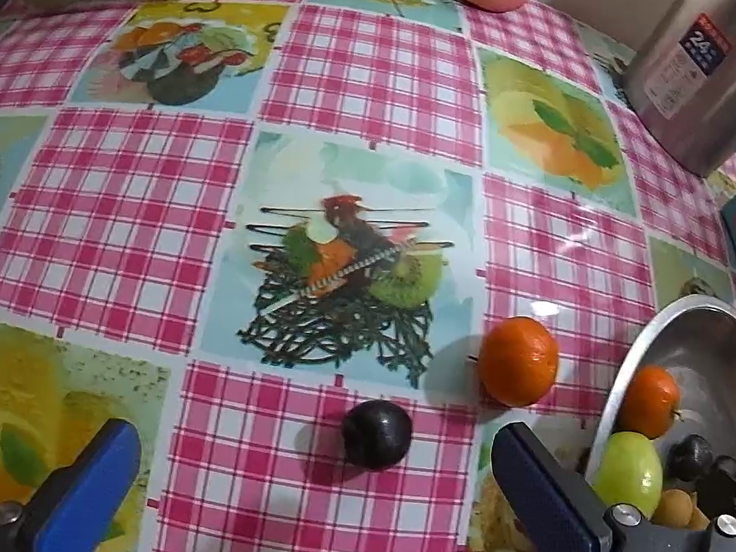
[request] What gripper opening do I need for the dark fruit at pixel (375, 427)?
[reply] 2.5 cm
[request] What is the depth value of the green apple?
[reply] 12.7 cm
